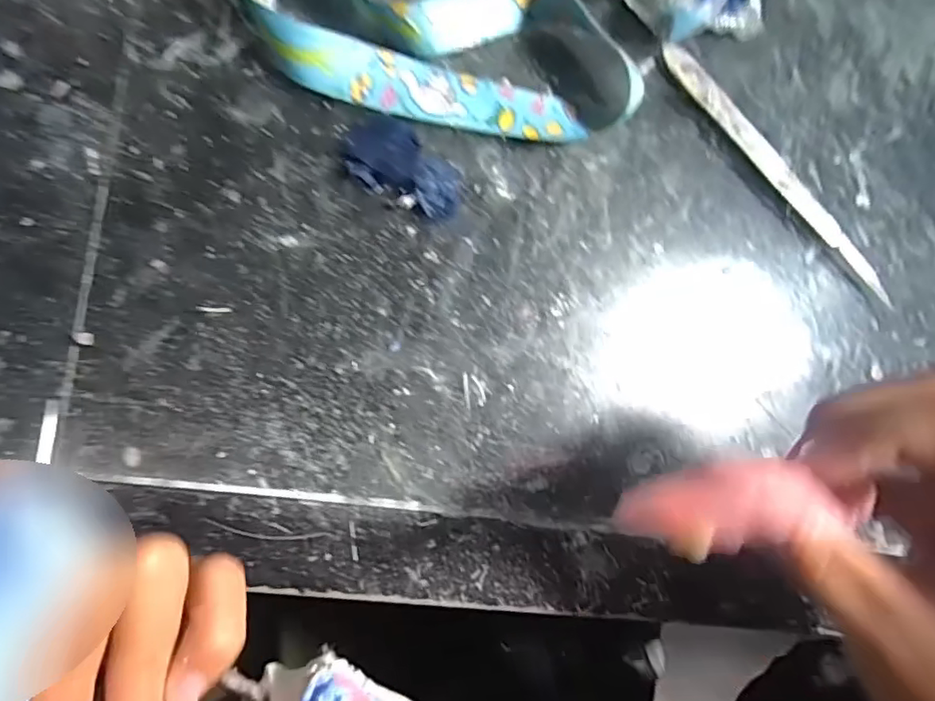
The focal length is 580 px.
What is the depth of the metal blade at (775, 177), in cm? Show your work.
Edges: (663, 44), (891, 304)
True size: about 13.6 cm
Size in pixels = sqrt((891 - 663)^2 + (304 - 44)^2) = 346 px
Depth = focal length * true size / size in pixels = 580 * 13.6 / 346 = 22.8 cm
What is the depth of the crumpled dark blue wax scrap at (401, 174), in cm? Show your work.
Edges: (345, 134), (461, 197)
True size: about 4.9 cm
Size in pixels = sqrt((461 - 345)^2 + (197 - 134)^2) = 132 px
Depth = focal length * true size / size in pixels = 580 * 4.9 / 132 = 21.5 cm
